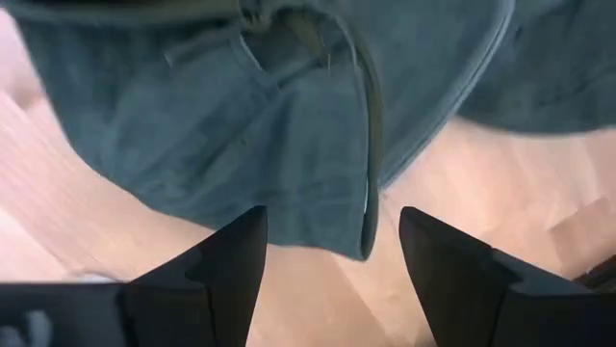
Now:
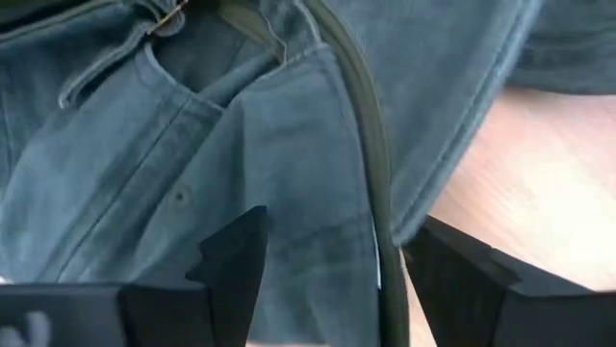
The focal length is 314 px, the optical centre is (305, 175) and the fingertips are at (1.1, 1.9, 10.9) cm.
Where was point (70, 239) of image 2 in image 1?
[167, 158]
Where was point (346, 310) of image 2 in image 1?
[342, 229]
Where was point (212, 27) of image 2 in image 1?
[278, 29]
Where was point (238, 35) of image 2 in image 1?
[295, 38]
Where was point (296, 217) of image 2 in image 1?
[315, 170]
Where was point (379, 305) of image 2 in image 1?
[363, 223]
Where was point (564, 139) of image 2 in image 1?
[471, 150]
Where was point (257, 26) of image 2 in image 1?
[312, 37]
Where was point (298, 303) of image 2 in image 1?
[307, 221]
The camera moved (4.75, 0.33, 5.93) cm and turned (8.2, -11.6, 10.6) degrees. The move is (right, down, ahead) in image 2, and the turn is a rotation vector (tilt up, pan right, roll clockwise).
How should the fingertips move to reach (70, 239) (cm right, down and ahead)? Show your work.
Same point in image 1: (167, 158)
Lens distortion: small
With the camera's turn undone = (167, 158) rotated by (-8.2, 11.6, -10.6) degrees = (240, 221)
Parallax in x = 240 - 70 = 170 px
Pixels from centre = 240 - 305 = -65 px
Depth = (focal length · move right - pixels from centre · move ahead) / parallax = (314 · 4.75 - (-65) · 5.93) / 170 = (1491.5 - (-385.45)) / 170 = 1876.95 / 170 = 11.0 cm
Right of the camera = (x - centre x) · depth / focal length = (70 - 305) · 11.0 / 314 = -8.2 cm
Down from the camera = (y - centre y) · depth / focal length = (239 - 175) · 11.0 / 314 = 2.2 cm
From the fingertips = (right, down, depth) - fingertips = (-8.2, 2.2, 11.0) - (1.1, 1.9, 10.9) = (-9.3, 0.3, 0.1) cm
Between the fingers? no
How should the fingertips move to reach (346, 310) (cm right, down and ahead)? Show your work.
Same point in image 1: (342, 229)
Lens distortion: small
With the camera's turn undone = (342, 229) rotated by (-8.2, 11.6, -10.6) degrees = (426, 266)
Parallax in x = 426 - 346 = 80 px
Pixels from centre = 426 - 305 = 121 px
Depth = (focal length · move right - pixels from centre · move ahead) / parallax = (314 · 4.75 - 121 · 5.93) / 80 = (1491.5 - 717.53) / 80 = 773.97 / 80 = 9.7 cm
Right of the camera = (x - centre x) · depth / focal length = (346 - 305) · 9.7 / 314 = 1.3 cm
Down from the camera = (y - centre y) · depth / focal length = (310 - 175) · 9.7 / 314 = 4.2 cm
From the fingertips = (right, down, depth) - fingertips = (1.3, 4.2, 9.7) - (1.1, 1.9, 10.9) = (0.2, 2.3, -1.2) cm
Between the fingers? maybe
